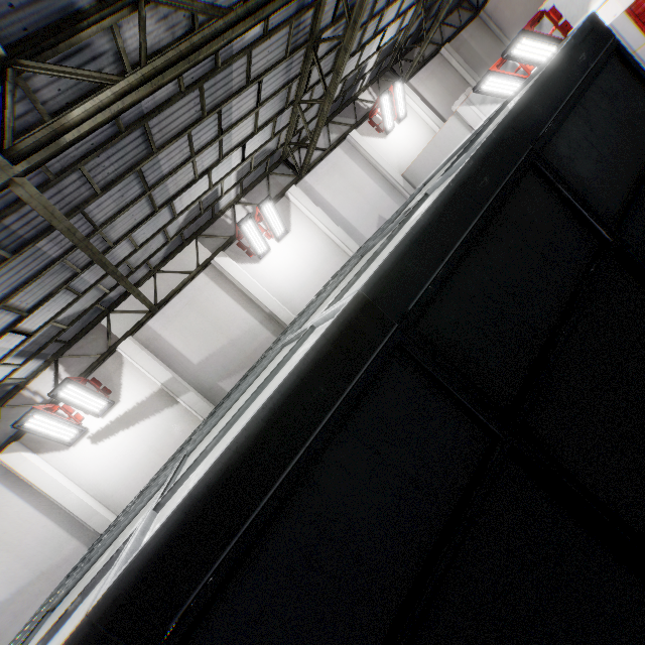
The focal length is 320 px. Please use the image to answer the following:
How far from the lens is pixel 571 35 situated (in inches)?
121

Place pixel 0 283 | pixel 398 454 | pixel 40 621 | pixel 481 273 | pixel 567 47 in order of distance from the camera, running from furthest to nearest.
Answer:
pixel 0 283
pixel 40 621
pixel 567 47
pixel 481 273
pixel 398 454

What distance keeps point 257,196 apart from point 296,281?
3664 millimetres

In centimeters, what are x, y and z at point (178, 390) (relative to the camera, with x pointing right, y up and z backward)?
(-457, -217, -1027)

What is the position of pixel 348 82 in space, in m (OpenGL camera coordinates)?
(1.02, 9.54, -12.80)

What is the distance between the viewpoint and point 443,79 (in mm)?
16109

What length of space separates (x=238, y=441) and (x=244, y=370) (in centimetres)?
982

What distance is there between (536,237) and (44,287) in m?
9.18

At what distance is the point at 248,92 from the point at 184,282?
19.9 feet

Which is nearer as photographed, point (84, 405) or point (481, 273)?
point (481, 273)

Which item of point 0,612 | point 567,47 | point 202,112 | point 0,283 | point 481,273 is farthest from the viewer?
point 0,612

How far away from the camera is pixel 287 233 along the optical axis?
40.3ft

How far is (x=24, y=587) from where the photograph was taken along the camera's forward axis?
8656 millimetres

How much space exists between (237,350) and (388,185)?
9.53m

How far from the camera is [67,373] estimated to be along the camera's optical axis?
9766 millimetres

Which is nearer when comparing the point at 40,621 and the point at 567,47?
the point at 567,47

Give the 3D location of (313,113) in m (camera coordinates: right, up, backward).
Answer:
(-0.33, 7.99, -12.32)

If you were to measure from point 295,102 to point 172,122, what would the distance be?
5.10 meters

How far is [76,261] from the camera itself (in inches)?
292

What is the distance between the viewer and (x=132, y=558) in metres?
1.46

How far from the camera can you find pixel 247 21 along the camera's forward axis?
4633 mm

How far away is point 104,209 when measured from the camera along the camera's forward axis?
22.7 feet

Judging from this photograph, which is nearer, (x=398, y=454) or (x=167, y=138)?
(x=398, y=454)
